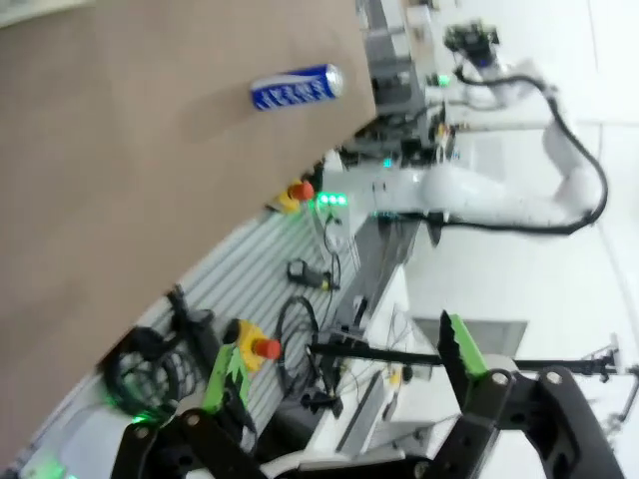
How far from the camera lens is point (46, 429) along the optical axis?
32.9 centimetres

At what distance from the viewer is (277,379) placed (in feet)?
2.68

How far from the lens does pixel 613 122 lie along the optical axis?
9.777 feet

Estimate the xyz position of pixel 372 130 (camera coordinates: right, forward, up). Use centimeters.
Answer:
(42.0, 276.4, 91.5)

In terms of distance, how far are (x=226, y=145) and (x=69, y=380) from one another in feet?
1.13

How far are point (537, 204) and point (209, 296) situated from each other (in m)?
0.71

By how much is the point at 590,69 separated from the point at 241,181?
4.30 meters

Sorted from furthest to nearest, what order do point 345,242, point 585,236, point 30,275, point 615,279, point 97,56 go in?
point 585,236 → point 615,279 → point 345,242 → point 97,56 → point 30,275

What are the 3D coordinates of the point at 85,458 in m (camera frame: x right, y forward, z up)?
(-0.314, 0.348, -0.285)

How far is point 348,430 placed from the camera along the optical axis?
937 mm

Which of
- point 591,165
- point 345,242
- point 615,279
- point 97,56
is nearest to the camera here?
point 97,56

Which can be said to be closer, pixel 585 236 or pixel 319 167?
pixel 319 167

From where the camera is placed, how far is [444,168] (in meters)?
0.77

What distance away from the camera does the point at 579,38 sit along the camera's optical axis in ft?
8.91

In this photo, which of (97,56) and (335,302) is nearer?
(97,56)

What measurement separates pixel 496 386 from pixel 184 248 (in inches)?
15.09

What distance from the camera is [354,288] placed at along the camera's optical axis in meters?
1.19

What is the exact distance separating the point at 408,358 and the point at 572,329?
9.071ft

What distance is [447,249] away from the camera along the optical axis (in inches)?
159.88

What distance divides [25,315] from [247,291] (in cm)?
50.1

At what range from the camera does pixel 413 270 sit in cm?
392.4

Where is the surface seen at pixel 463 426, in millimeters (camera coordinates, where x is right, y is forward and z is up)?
(36, 79, -46)

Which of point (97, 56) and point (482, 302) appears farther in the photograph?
point (482, 302)
